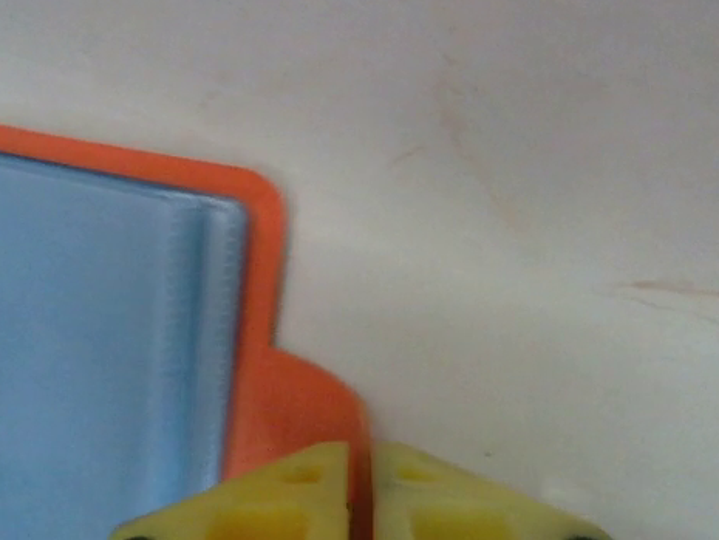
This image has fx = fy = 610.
**Question:** depth of the spot at pixel (701, 358)
[a] 0.023 m [b] 0.011 m [c] 0.094 m [d] 0.046 m
**Answer:** c

**Question:** How far away does the spot at pixel (373, 6) sit from the point where this was shot?
[a] 0.131 m [b] 0.186 m [c] 0.092 m
**Answer:** c

**Question:** How far does the camera sit from the spot at pixel (121, 266)?
[a] 0.207 m [b] 0.105 m
**Answer:** b

**Question:** The spot at pixel (647, 36) — depth?
[a] 0.086 m [b] 0.051 m
**Answer:** a

**Question:** Guess how far the spot at pixel (340, 505) is from the lens.
[a] 0.148 m [b] 0.073 m
**Answer:** b

**Question:** How far from the spot at pixel (665, 339) is the spot at pixel (340, 505)?
[a] 0.113 m [b] 0.028 m [c] 0.057 m [d] 0.225 m
**Answer:** c

